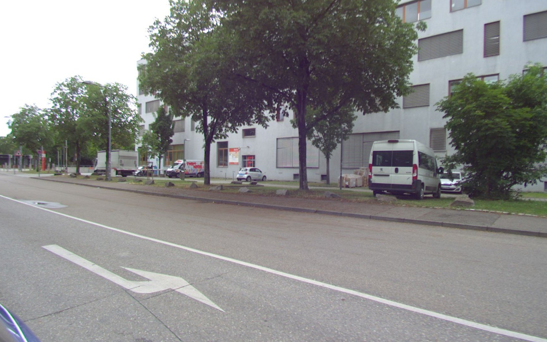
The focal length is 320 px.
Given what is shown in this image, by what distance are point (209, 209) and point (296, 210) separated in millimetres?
3459

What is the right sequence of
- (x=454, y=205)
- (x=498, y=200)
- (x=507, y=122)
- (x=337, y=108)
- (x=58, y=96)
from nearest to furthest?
(x=454, y=205)
(x=507, y=122)
(x=498, y=200)
(x=337, y=108)
(x=58, y=96)

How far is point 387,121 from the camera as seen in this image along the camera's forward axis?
2945 cm

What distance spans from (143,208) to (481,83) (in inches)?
573

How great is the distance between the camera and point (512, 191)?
1362 centimetres

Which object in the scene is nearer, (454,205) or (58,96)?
(454,205)

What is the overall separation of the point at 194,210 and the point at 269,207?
2.92 metres

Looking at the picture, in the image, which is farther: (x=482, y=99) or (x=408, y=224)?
(x=482, y=99)

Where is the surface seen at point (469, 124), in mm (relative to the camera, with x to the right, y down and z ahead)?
(9257, -2153, 15180)

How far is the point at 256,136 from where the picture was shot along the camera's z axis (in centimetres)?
3956

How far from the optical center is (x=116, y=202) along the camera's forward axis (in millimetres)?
14959

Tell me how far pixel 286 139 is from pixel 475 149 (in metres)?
24.2

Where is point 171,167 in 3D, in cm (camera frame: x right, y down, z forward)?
(-1397, -50, 4354)

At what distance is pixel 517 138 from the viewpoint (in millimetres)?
14302

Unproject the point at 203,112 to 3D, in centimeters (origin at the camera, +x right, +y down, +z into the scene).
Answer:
(-470, -383, 2125)

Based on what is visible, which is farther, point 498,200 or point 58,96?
point 58,96

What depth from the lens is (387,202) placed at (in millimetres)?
12377

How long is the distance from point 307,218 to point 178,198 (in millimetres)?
8835

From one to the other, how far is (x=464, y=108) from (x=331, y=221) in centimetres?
894

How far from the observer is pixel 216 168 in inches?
1741

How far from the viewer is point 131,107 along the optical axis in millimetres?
32759

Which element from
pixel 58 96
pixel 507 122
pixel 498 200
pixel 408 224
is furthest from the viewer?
pixel 58 96

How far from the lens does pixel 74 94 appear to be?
36305 mm
